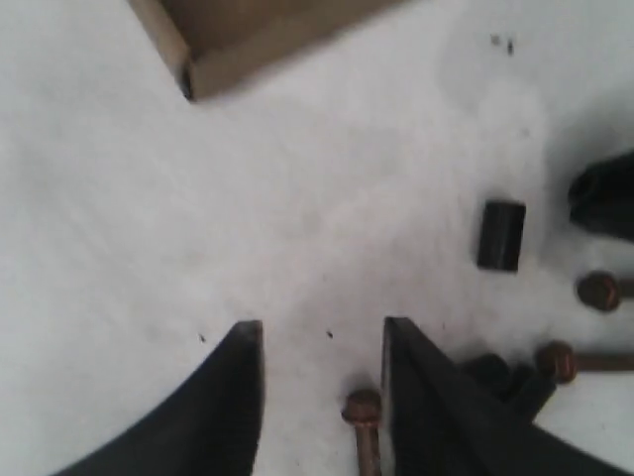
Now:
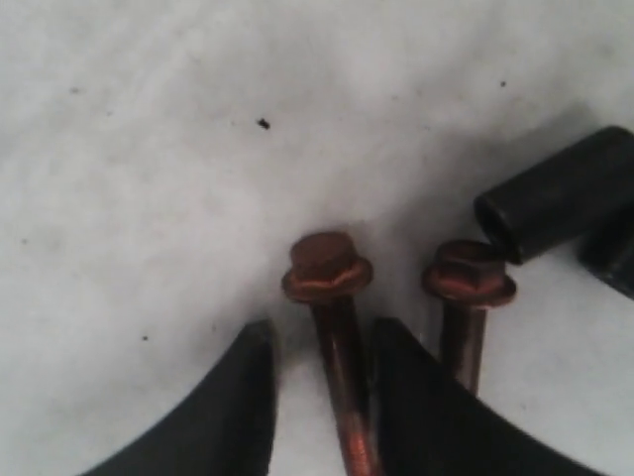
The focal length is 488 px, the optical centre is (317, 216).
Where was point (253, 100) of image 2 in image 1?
[335, 359]
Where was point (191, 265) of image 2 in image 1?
[293, 437]
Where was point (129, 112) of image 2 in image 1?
[282, 359]
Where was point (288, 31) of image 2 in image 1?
[355, 332]
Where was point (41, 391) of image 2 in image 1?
out of view
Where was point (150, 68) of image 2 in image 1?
[296, 341]
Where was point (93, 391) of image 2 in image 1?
out of view
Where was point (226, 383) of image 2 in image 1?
on the gripper
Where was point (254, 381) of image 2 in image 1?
on the gripper
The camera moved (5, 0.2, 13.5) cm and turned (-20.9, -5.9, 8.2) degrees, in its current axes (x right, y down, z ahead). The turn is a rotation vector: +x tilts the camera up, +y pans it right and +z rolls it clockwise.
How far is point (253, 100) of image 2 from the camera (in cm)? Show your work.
Match in image 1: (335, 359)
Lens distortion: small
Corrected for the turn = (335, 359) rotated by (20.9, 5.9, -8.2) degrees = (392, 170)
Parallax in x = 392 - 253 = 139 px
Pixels from centre = 392 - 317 = 75 px
Depth = (focal length * move right - pixels from centre * move ahead) / parallax = (488 * 5 - 75 * 13.5) / 139 = (2440 - 1012.5) / 139 = 1427.5 / 139 = 10.3 cm
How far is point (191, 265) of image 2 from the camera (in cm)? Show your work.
Match in image 1: (293, 437)
Lens distortion: small
Corrected for the turn = (293, 437) rotated by (20.9, 5.9, -8.2) degrees = (361, 244)
Parallax in x = 361 - 191 = 170 px
Pixels from centre = 361 - 317 = 44 px
Depth = (focal length * move right - pixels from centre * move ahead) / parallax = (488 * 5 - 44 * 13.5) / 170 = (2440 - 594) / 170 = 1846 / 170 = 10.9 cm
